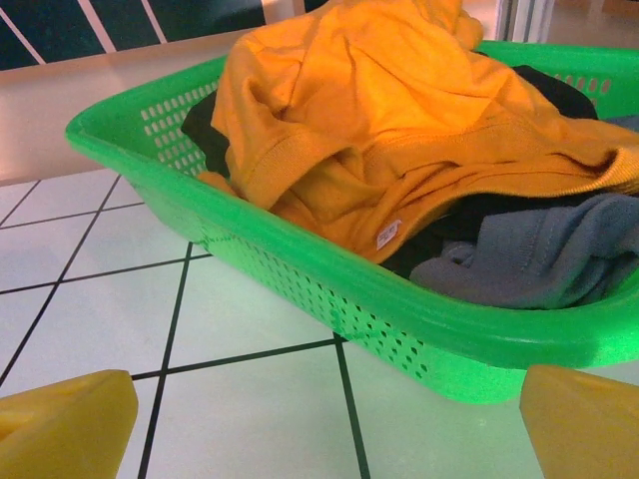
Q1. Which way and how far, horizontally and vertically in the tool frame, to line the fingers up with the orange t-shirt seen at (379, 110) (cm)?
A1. right by 3.1 and up by 4.1

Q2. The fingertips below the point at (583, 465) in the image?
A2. no

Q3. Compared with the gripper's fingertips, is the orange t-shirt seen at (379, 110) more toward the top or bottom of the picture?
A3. top

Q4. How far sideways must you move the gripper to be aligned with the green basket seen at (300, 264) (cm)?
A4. left by 0.9

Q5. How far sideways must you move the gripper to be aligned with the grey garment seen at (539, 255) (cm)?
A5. right by 8.0

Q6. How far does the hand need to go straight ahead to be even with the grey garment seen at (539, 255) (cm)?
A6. 6.2

